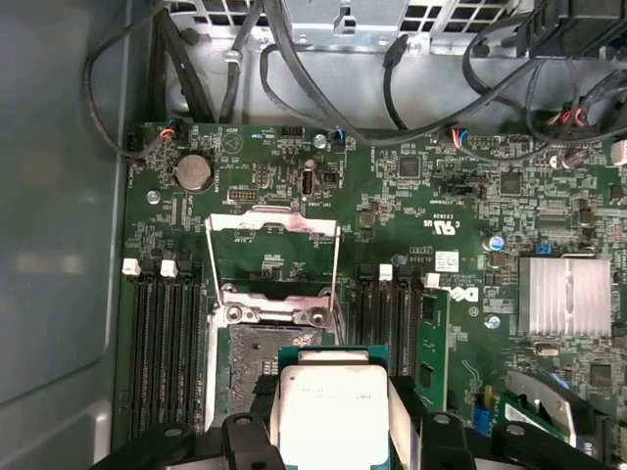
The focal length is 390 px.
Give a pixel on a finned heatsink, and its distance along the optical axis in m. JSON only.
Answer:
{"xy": [563, 295], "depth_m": 0.206}

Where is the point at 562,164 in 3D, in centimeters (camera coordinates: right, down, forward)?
(14.4, -4.3, 22.1)

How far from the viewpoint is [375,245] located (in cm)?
22.0

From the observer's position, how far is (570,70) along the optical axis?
0.215m

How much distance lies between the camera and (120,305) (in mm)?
220

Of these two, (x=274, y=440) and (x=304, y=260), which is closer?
(x=274, y=440)

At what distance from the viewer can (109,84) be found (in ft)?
0.671

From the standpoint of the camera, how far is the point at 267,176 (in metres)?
0.223

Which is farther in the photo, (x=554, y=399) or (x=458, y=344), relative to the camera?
(x=458, y=344)

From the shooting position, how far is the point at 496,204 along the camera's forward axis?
22.1 centimetres

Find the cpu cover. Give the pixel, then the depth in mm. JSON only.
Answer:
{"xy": [275, 218], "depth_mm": 217}

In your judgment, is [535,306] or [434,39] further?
[434,39]

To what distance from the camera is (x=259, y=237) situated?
0.222 meters

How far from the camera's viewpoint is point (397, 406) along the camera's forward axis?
0.138 m

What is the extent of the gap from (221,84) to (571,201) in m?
0.220

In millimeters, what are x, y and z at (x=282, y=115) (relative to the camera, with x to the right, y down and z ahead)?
(-17, -76, 238)

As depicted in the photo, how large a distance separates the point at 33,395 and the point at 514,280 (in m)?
0.241

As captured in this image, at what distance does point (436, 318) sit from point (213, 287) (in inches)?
4.78

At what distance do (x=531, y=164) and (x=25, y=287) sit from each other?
0.257 metres
